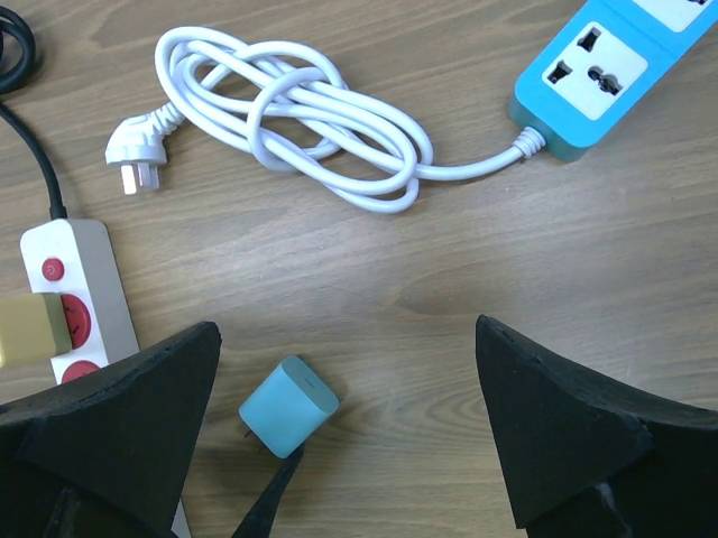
Is it untrue that the blue power strip @ [619, 45] is not right of the white power strip @ [68, 257]?
yes

Someone directly in front of the camera, looking back at it, wants to face the white power strip @ [68, 257]. Should they turn right or left?
right

If the photo were read like a map with north at the top, which of the blue power strip @ [619, 45] or the white power strip @ [68, 257] would be further south?
the white power strip

Compared with the spot now at the image centre, does the blue power strip @ [619, 45] slip out of the picture later or earlier when the camera turns left?
earlier

